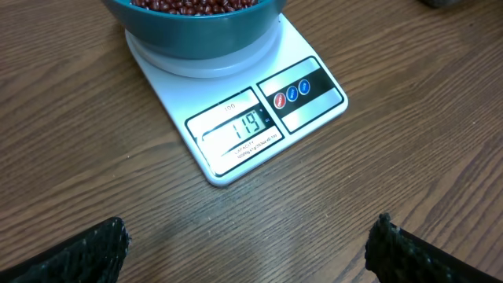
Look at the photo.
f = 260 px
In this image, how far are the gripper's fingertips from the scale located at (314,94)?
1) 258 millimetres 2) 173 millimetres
2) 173 millimetres
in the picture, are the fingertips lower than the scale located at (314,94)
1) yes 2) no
1) yes
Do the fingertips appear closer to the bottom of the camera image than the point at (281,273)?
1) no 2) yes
1) no
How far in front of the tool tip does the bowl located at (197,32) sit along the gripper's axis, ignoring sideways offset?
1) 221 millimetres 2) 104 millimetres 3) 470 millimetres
2) 104 millimetres
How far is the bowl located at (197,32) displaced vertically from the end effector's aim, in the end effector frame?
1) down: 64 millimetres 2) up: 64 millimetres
2) up: 64 millimetres
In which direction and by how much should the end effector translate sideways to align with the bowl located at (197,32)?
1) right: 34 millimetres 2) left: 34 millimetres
2) left: 34 millimetres
